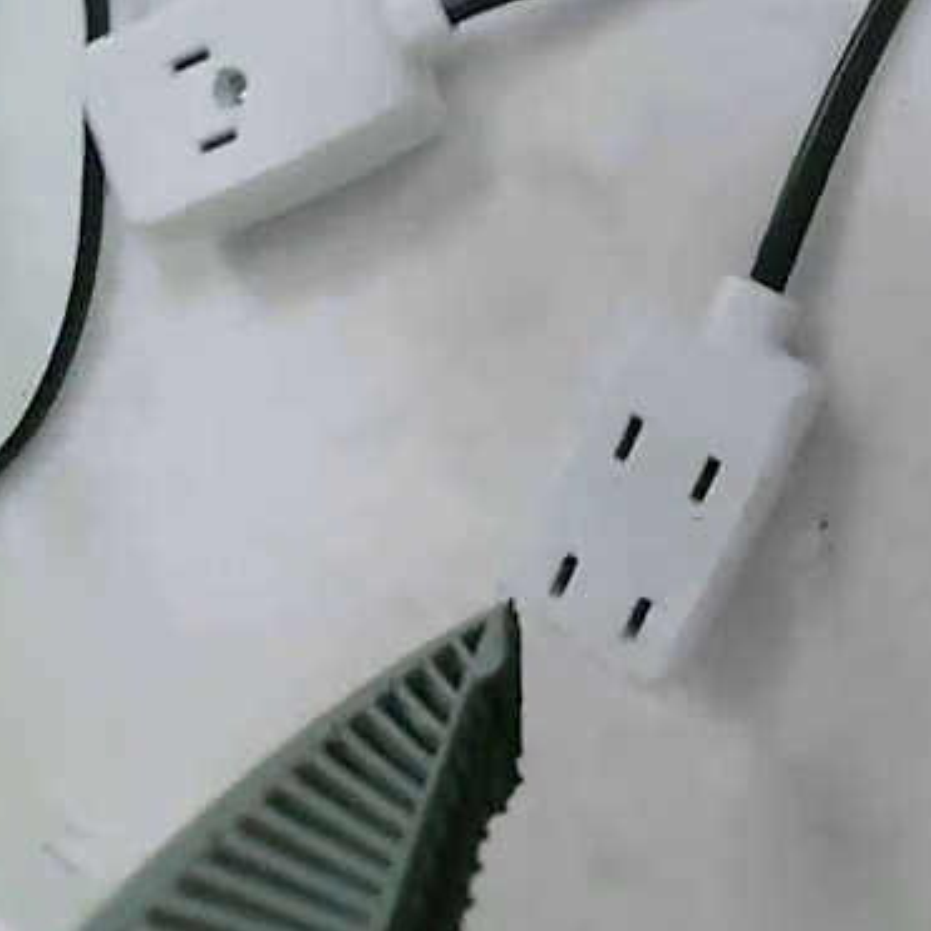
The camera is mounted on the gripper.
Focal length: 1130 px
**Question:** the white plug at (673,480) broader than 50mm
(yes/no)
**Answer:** No

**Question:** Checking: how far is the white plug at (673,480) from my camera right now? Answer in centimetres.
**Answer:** 16.5cm

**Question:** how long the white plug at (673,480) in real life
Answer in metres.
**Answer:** 0.060m

